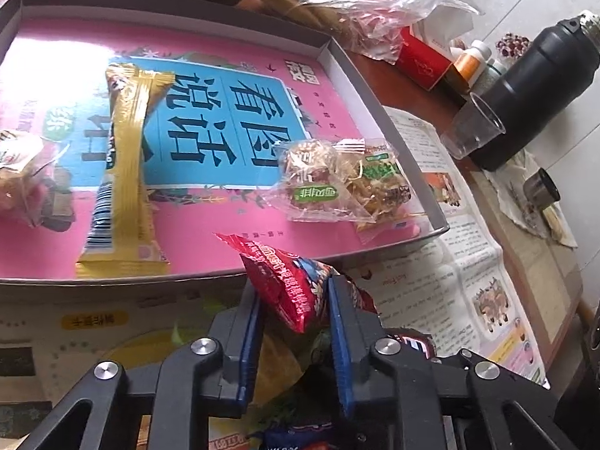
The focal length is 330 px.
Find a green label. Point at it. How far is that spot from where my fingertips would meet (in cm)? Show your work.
Where the fingertips would meet: at (299, 285), depth ~ 13.1 cm
Green label: at (313, 192), depth ~ 16.4 cm
Ahead = object depth - fingertip depth = 16.4 - 13.1 = 3.3 cm
Right of the fingertips ~ 0.7 cm
Down from the fingertips ~ -3.9 cm
Straight-line distance = sqrt(ahead**2 + right**2 + down**2) = sqrt(3.3**2 + 0.7**2 + (-3.9)**2) = 5.2 cm
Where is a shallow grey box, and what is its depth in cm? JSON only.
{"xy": [161, 13], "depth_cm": 22.0}
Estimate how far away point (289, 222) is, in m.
0.185
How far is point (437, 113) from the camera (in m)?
0.453
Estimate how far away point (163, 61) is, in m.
0.207
